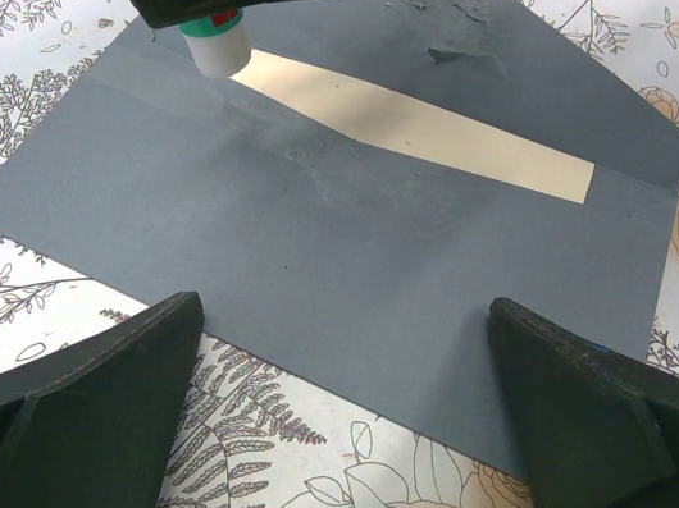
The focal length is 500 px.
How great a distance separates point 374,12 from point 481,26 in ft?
0.147

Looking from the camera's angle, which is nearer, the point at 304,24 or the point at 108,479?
the point at 108,479

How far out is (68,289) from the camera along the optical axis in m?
0.158

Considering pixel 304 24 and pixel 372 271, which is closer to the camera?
pixel 372 271

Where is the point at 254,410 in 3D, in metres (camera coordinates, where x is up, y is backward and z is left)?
(-0.044, -0.143, 0.024)

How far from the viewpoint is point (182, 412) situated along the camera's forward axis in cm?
14.3

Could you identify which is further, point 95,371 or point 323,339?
point 323,339

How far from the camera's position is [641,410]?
7.1 cm

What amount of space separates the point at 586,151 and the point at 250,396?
143 millimetres

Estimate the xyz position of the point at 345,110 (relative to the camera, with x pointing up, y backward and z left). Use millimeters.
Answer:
(53, -186, -2)

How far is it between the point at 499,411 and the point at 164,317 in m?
0.094

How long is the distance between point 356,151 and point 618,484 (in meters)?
0.130

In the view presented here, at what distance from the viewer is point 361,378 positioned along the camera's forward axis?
0.146 m

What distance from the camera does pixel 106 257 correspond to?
0.163 metres

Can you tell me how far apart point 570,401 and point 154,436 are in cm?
8.9

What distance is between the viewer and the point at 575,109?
187 millimetres

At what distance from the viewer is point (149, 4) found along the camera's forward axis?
0.397 feet

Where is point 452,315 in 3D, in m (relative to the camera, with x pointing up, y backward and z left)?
(-0.019, -0.153, -0.035)

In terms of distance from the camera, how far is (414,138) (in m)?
0.180

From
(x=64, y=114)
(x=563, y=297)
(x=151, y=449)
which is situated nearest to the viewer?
(x=151, y=449)

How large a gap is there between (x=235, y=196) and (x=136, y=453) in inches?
3.55

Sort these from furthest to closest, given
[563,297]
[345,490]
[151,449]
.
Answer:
1. [563,297]
2. [345,490]
3. [151,449]

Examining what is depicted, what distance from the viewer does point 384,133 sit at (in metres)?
0.182
